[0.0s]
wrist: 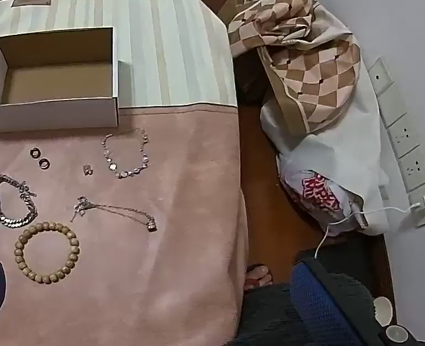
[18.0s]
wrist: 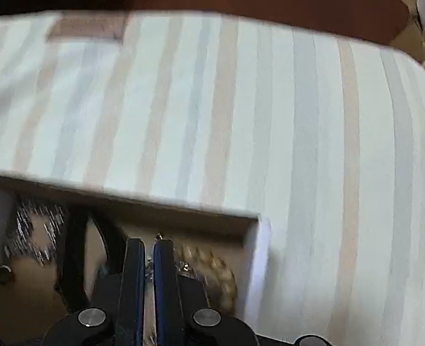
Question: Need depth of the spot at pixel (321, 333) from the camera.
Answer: approximately 19.7 cm

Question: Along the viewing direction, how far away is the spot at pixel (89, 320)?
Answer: approximately 7.4 cm

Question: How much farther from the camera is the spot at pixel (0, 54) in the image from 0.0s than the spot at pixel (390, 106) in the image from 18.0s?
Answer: 16.3 cm

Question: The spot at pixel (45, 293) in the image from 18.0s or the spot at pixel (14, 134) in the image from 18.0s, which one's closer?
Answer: the spot at pixel (45, 293) in the image from 18.0s

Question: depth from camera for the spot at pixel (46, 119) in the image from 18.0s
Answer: approximately 24.3 cm

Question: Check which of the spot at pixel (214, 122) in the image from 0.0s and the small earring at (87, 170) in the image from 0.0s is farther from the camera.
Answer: the spot at pixel (214, 122) in the image from 0.0s

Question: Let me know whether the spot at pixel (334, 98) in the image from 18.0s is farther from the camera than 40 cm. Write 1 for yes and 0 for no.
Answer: 0

